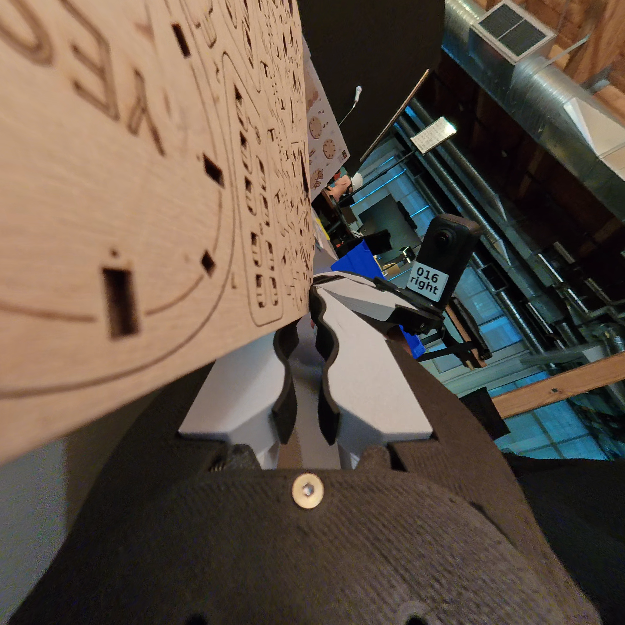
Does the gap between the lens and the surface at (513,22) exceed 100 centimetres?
Yes

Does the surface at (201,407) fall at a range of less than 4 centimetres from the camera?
No

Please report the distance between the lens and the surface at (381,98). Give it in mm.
About 491 millimetres

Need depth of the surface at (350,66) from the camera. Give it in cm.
About 40.9 centimetres

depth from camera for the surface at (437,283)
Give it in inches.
About 10.2 inches

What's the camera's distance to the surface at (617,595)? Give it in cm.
About 15.8 centimetres

